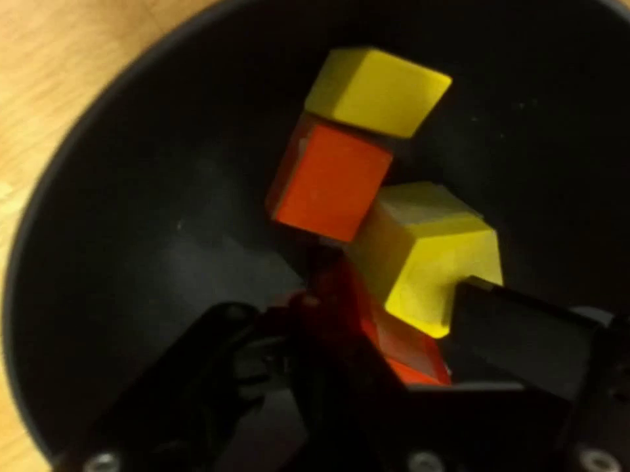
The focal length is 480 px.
the tilted yellow block @ x=444, y=259 depth estimate = 13.8 centimeters.
the orange block @ x=339, y=183 camera depth = 14.5 centimeters.
d(the orange block @ x=339, y=183, the tilted yellow block @ x=444, y=259) = 3.8 centimeters.
pixel x=268, y=252 camera range = 17.0 centimeters.
depth reading for pixel x=487, y=185 = 16.9 centimeters.
pixel x=483, y=242 vs pixel x=291, y=366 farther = Pixel x=483, y=242.
lens-to-pixel x=519, y=244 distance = 17.2 centimeters.
